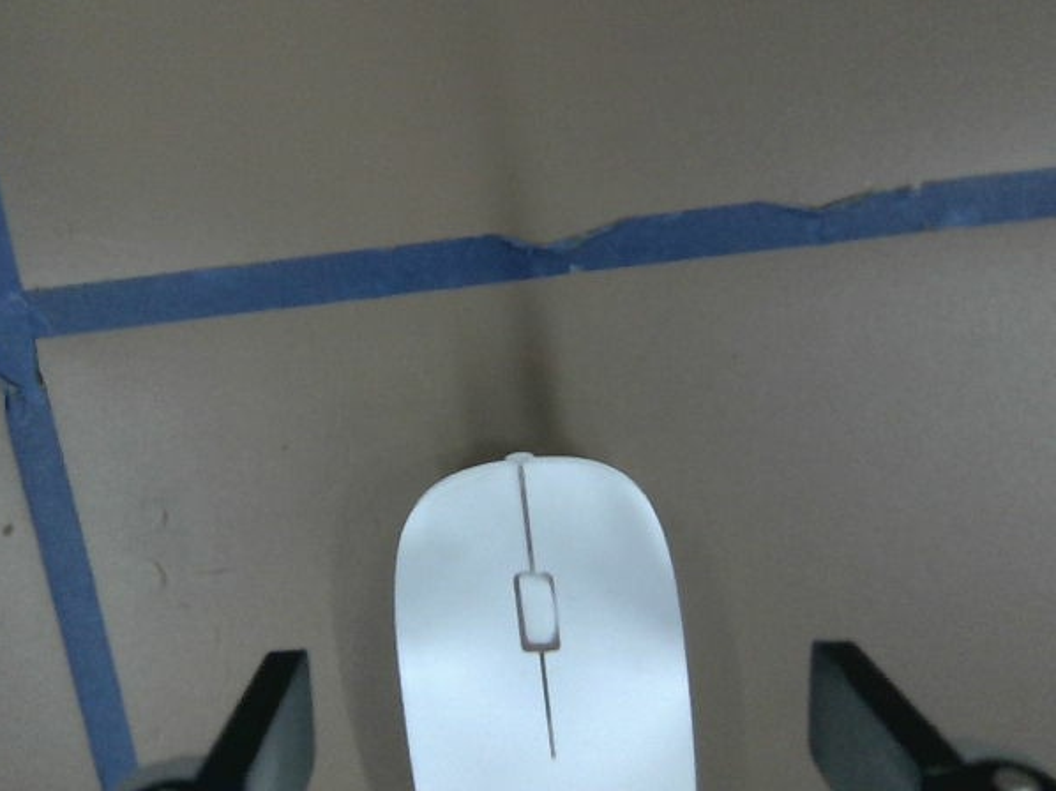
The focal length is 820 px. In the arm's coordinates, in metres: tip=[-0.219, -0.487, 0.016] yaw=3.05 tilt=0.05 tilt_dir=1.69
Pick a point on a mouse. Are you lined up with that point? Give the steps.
Mouse: pixel (544, 632)
Where the gripper would land: (554, 661)
Gap right in the picture ≈ -0.002 m
Gap up in the picture ≈ 0.006 m
Picture right, in the arm's axes = (cos(yaw), sin(yaw)) = (cos(3.05), sin(3.05)) = (-0.996, 0.091)
Picture up, in the arm's axes = (-sin(yaw), cos(yaw)) = (-0.091, -0.996)
Move = gap right · picture right + gap up · picture up = -0.002 · (-0.996, 0.091) + 0.006 · (-0.091, -0.996) = (0.001, -0.006) m
Target = tip + move = (-0.219, -0.487) + (0.001, -0.006) = (-0.218, -0.493) m
Distance to move = √(0.001² + (-0.006)²) = 0.006 m
Lined up (within 0.02 m)? 0.006 < 0.02, so yes
